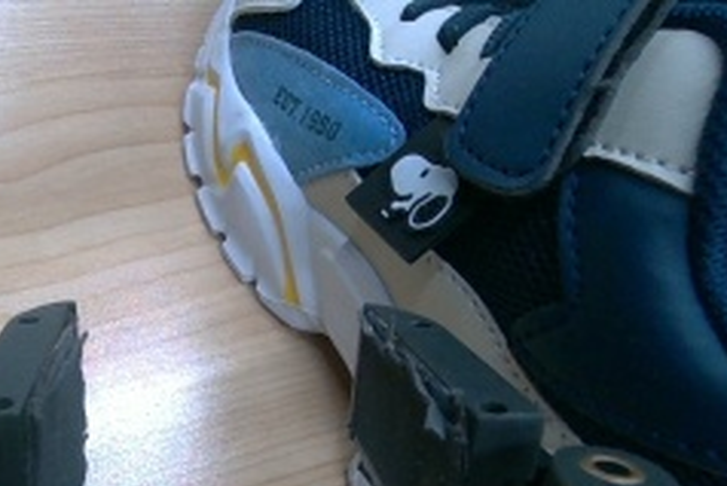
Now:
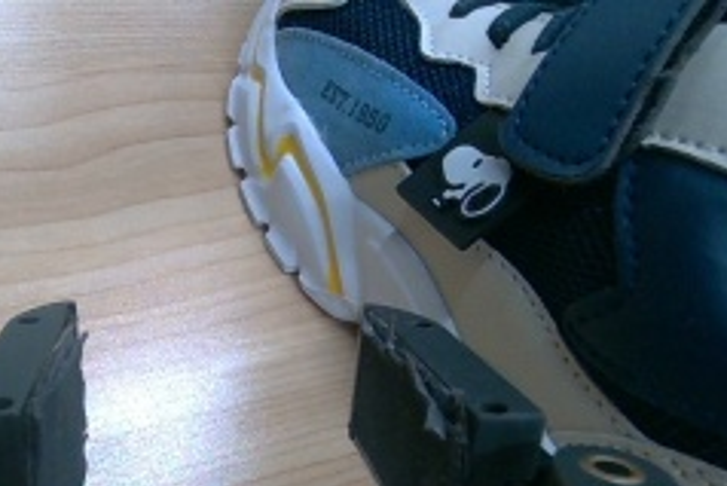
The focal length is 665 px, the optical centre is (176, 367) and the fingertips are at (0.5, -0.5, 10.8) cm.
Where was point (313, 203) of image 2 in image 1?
[267, 212]
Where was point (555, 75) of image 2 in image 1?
[499, 83]
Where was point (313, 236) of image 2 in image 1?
[268, 246]
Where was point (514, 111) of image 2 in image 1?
[459, 120]
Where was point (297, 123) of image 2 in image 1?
[251, 130]
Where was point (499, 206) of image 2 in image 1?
[445, 218]
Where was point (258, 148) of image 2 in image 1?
[213, 155]
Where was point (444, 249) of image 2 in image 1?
[393, 261]
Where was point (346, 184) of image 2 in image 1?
[300, 193]
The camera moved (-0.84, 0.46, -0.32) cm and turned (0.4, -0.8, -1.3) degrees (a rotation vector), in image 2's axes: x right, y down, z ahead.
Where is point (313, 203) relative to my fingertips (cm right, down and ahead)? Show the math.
Same point in image 1: (267, 212)
Lens distortion: small
Corrected for the turn = (267, 212) rotated by (-0.4, 0.8, 1.3) degrees = (280, 219)
Parallax in x = 280 - 313 = -33 px
Pixels from centre = 280 - 176 = 104 px
Depth = (focal length * move right - pixels from centre * move ahead) / parallax = (665 * (-0.84) - 104 * (-0.32)) / (-33) = (-558.6 - (-33.28)) / (-33) = -525.32 / (-33) = 15.9 cm
Right of the camera = (x - centre x) * depth / focal length = (313 - 176) * 15.9 / 665 = 3.3 cm
Down from the camera = (y - centre y) * depth / focal length = (203 - 367) * 15.9 / 665 = -3.9 cm
Offset = (right, down, depth) - fingertips = (3.3, -3.9, 15.9) - (0.5, -0.5, 10.8) = (2.8, -3.4, 5.1) cm
Between the fingers? no
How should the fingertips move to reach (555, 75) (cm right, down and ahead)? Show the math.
Same point in image 1: (499, 83)
Lens distortion: small
Corrected for the turn = (499, 83) rotated by (-0.4, 0.8, 1.3) degrees = (516, 94)
Parallax in x = 516 - 555 = -39 px
Pixels from centre = 516 - 176 = 340 px
Depth = (focal length * move right - pixels from centre * move ahead) / parallax = (665 * (-0.84) - 340 * (-0.32)) / (-39) = (-558.6 - (-108.8)) / (-39) = -449.8 / (-39) = 11.5 cm
Right of the camera = (x - centre x) * depth / focal length = (555 - 176) * 11.5 / 665 = 6.6 cm
Down from the camera = (y - centre y) * depth / focal length = (75 - 367) * 11.5 / 665 = -5.0 cm
Offset = (right, down, depth) - fingertips = (6.6, -5.0, 11.5) - (0.5, -0.5, 10.8) = (6.1, -4.5, 0.7) cm
Between the fingers? no
